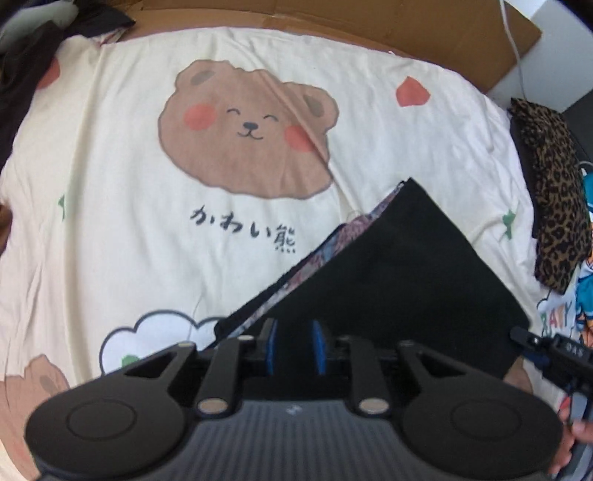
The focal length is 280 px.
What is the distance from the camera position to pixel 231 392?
6.4 centimetres

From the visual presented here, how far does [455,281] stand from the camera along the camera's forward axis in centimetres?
23.3

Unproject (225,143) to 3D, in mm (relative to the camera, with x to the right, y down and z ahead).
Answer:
(-72, -120, 258)

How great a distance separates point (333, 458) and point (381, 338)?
184mm

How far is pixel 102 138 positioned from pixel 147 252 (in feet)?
0.518

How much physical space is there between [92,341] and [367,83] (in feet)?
1.474

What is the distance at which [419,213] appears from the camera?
0.809 ft

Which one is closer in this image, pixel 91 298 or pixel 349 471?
pixel 349 471

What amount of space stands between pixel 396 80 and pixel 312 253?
30.8 cm

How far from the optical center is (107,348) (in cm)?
19.9

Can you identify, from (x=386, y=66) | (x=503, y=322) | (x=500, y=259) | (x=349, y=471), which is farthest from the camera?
(x=386, y=66)

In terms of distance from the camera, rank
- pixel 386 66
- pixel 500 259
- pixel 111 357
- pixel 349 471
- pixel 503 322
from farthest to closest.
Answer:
pixel 386 66, pixel 500 259, pixel 503 322, pixel 111 357, pixel 349 471

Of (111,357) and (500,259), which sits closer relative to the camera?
(111,357)

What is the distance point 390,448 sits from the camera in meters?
0.043

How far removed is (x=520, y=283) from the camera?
10.95 inches

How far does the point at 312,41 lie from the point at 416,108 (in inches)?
7.43

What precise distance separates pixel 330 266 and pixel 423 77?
36.7 centimetres

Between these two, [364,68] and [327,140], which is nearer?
[327,140]

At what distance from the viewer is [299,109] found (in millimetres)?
278

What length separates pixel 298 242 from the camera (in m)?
0.249

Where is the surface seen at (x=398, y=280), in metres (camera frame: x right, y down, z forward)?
(0.091, 0.019, 0.225)

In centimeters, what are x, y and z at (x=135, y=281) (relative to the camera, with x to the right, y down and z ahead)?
(-14.5, 2.1, 21.6)

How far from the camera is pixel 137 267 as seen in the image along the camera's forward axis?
219 mm
